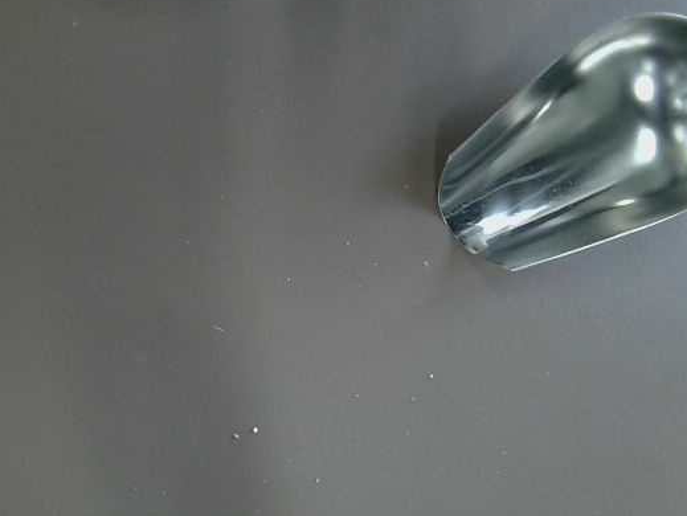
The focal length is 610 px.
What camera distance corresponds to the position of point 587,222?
0.315m

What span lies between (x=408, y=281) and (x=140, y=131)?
0.537ft

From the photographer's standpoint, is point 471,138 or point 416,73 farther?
point 416,73

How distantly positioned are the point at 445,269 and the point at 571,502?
155mm

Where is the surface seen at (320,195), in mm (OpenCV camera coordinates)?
(-12, -34, 330)

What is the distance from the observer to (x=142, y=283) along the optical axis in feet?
1.072

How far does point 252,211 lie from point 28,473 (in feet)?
0.629

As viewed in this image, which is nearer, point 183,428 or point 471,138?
point 471,138

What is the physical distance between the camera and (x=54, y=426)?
0.329m

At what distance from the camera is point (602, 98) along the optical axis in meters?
0.306

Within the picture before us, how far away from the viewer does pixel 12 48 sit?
313mm

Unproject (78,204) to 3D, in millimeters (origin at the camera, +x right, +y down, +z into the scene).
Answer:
(-141, -29, 321)

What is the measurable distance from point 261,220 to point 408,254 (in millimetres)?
82

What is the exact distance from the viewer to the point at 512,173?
0.313 meters

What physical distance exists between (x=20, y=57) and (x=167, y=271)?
13.4cm

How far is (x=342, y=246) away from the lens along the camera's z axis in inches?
13.11

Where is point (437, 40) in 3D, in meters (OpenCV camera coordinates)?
(0.049, -0.115, 0.328)

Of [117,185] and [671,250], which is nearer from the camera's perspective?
[117,185]

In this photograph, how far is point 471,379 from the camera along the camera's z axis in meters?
0.344

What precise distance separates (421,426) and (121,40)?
0.865 ft

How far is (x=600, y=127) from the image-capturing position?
0.308m
